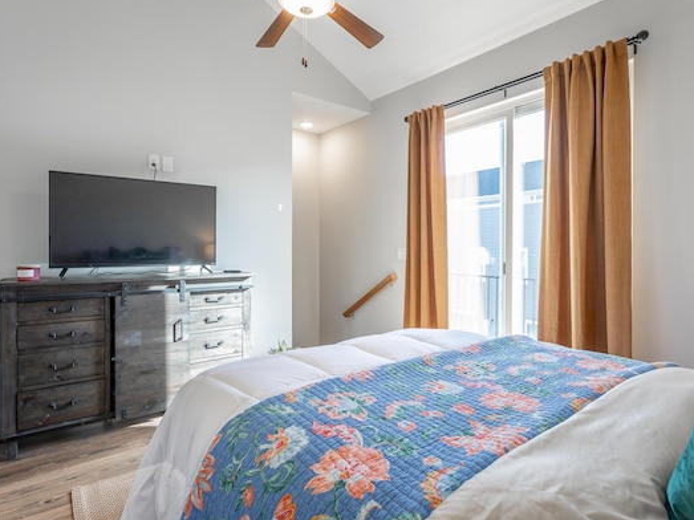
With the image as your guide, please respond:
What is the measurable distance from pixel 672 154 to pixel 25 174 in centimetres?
394

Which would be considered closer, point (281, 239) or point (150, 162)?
point (150, 162)

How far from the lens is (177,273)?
3003 mm

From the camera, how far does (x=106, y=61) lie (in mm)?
2963

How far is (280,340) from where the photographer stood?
3826 mm

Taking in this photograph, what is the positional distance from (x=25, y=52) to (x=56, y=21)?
0.97 ft

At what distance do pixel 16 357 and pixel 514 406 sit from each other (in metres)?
2.56

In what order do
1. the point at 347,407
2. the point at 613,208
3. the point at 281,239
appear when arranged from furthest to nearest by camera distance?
the point at 281,239 > the point at 613,208 > the point at 347,407

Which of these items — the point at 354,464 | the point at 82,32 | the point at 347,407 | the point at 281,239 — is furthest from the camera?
the point at 281,239

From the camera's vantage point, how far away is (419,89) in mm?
3737

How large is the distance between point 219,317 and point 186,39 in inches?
87.7

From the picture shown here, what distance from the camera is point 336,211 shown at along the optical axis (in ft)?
15.3

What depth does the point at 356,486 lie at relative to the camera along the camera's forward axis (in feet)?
2.38

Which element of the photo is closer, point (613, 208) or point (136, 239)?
point (613, 208)

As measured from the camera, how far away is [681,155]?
2221 mm

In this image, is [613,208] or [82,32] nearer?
[613,208]

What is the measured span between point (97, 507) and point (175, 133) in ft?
8.38

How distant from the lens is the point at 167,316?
2.68m

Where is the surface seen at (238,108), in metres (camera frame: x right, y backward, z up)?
(-0.94, -3.55, 1.31)

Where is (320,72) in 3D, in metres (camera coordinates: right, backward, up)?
(-0.25, -3.98, 1.82)

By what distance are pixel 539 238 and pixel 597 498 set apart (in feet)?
8.36

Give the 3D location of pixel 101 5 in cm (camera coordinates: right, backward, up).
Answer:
(-173, -294, 179)

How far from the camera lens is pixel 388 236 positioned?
13.3 feet
